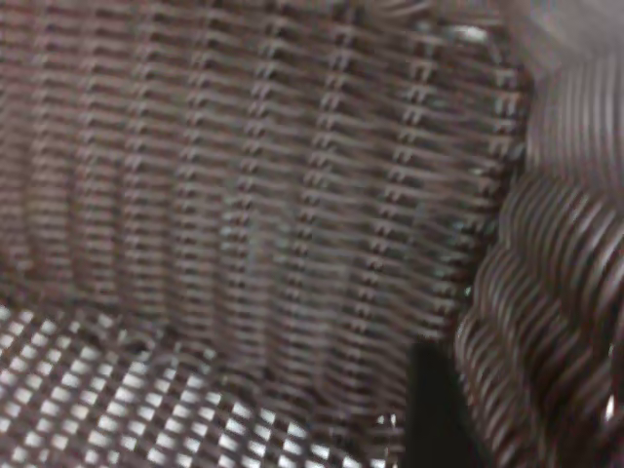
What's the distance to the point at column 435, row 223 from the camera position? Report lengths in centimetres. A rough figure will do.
19 centimetres.
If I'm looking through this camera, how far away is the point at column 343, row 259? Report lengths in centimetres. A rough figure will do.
20 centimetres.
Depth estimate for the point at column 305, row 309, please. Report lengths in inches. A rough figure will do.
8 inches.
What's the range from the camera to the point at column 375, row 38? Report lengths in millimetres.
175 millimetres.
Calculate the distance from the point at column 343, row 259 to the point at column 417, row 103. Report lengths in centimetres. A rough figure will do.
6 centimetres.
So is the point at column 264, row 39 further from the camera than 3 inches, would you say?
Yes.
